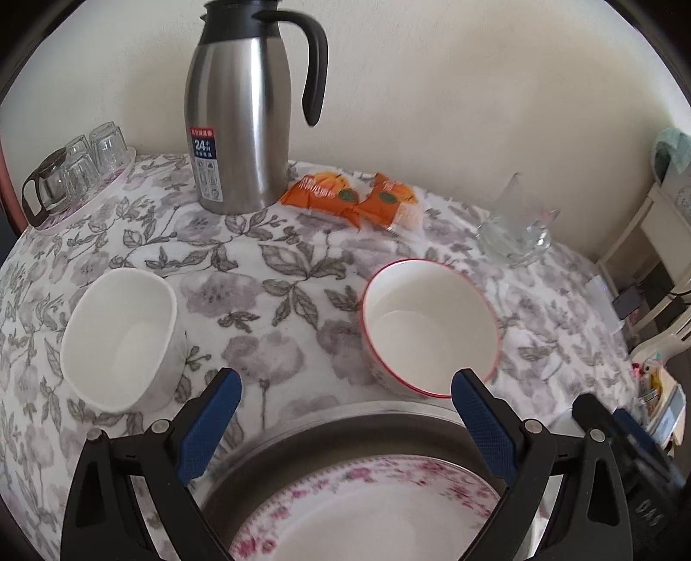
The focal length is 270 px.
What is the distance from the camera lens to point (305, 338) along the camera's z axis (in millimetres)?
225

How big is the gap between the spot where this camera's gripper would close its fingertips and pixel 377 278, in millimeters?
86

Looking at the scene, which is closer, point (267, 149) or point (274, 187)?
point (267, 149)

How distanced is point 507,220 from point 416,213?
0.417ft

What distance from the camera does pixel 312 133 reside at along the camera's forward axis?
0.374 meters

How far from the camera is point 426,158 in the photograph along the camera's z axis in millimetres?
386

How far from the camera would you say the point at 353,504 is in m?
0.131

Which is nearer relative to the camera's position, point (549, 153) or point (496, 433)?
point (496, 433)

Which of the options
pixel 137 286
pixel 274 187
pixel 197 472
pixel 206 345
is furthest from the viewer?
pixel 274 187

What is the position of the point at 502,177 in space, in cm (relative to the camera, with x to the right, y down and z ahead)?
(28.7, -21.6, 38.1)

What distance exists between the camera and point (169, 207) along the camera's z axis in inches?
11.53

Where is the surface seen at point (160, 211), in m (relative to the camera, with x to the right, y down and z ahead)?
(-0.251, -0.116, 0.285)

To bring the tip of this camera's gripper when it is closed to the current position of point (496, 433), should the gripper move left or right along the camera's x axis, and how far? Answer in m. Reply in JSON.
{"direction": "right", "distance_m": 0.050}

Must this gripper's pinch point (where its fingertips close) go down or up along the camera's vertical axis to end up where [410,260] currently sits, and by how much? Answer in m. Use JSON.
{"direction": "up", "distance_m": 0.065}

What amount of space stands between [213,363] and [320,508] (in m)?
0.140

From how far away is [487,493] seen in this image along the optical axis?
0.384 feet

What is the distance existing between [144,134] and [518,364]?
0.742 m

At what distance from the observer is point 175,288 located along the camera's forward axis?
0.728ft

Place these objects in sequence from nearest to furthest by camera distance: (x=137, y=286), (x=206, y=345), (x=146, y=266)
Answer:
(x=137, y=286) → (x=206, y=345) → (x=146, y=266)

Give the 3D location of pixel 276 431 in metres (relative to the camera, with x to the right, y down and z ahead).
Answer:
(-0.037, 0.073, 0.127)

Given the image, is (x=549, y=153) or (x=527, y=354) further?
(x=549, y=153)

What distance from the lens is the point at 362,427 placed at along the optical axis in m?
0.139

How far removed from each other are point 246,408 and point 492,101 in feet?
1.655

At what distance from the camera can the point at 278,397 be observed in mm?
192

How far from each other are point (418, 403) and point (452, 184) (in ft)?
1.334

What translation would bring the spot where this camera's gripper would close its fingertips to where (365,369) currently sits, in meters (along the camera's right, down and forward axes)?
(0.018, 0.027, 0.086)

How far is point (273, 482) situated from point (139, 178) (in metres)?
0.494
